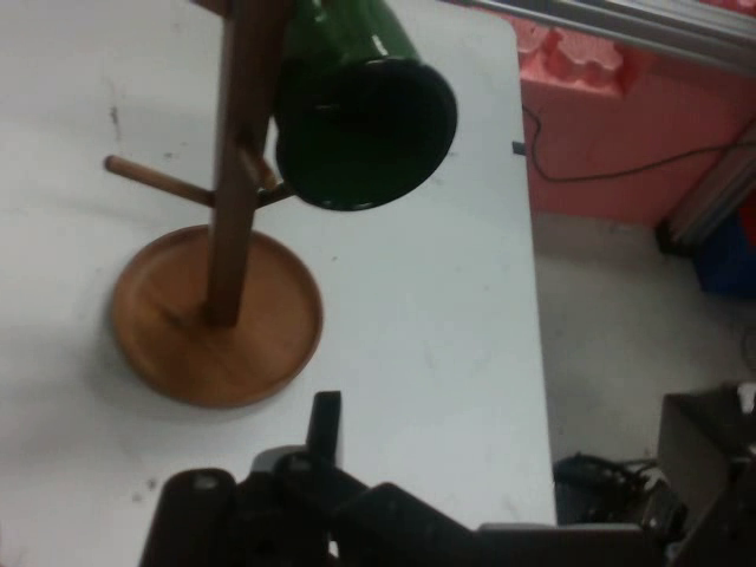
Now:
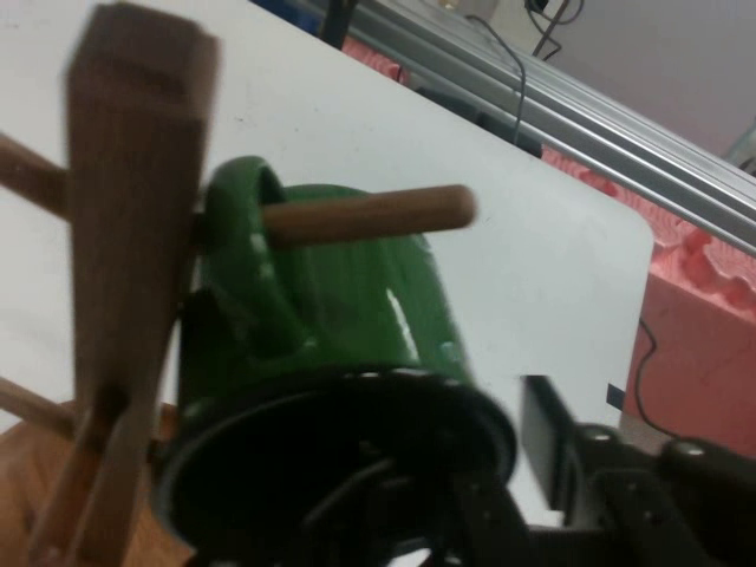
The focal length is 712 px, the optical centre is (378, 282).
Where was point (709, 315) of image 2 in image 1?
[577, 100]
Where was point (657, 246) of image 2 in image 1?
[521, 53]
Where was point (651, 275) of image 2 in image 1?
[524, 79]
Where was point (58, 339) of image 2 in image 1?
[122, 209]
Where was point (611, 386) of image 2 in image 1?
[515, 143]
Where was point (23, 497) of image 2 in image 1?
[155, 303]
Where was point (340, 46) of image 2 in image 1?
out of view
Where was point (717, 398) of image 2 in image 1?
[602, 170]
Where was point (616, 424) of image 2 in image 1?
[524, 166]
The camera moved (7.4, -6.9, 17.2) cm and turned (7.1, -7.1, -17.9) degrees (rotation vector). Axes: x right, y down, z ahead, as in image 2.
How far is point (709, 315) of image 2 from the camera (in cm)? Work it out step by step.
In image 1: (577, 100)
Lens distortion: small
Without the rotation = (577, 100) rotated by (-7.1, 7.1, 17.9) degrees = (705, 269)
Parallax in y = 269 - 315 = -46 px
Pixels from centre = 269 - 282 = -13 px
Depth = (focal length * move down - pixels from centre * move ahead) / parallax = (712 * (-6.9) - (-13) * 17.2) / (-46) = (-4912.8 - (-223.6)) / (-46) = -4689.2 / (-46) = 101.9 cm
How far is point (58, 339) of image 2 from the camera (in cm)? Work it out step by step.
In image 1: (122, 209)
Lens distortion: small
Without the rotation = (122, 209) rotated by (-7.1, 7.1, 17.9) degrees = (238, 239)
Parallax in x = 238 - 58 = 180 px
Pixels from centre = 238 - 378 = -140 px
Depth = (focal length * move right - pixels from centre * move ahead) / parallax = (712 * 7.4 - (-140) * 17.2) / 180 = (5268.8 - (-2408)) / 180 = 7676.8 / 180 = 42.6 cm
